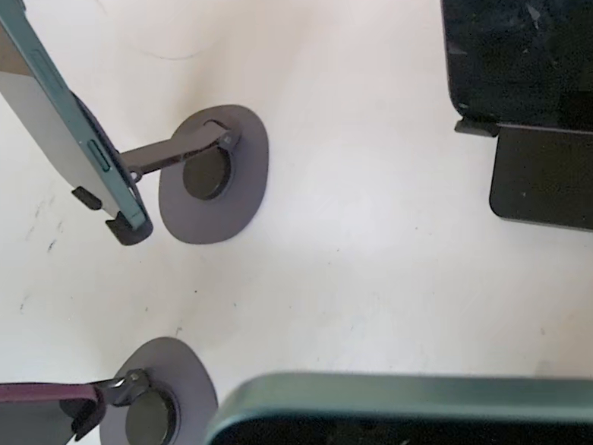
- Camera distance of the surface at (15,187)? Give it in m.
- 0.45m, roughly.
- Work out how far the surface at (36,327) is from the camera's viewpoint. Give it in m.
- It's about 0.41m away.
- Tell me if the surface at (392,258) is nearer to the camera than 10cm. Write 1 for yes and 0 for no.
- 0
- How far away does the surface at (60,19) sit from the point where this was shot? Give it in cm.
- I'd estimate 46cm.
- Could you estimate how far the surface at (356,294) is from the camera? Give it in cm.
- 28cm.
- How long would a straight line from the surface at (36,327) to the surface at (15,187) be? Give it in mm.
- About 103mm, straight-line.
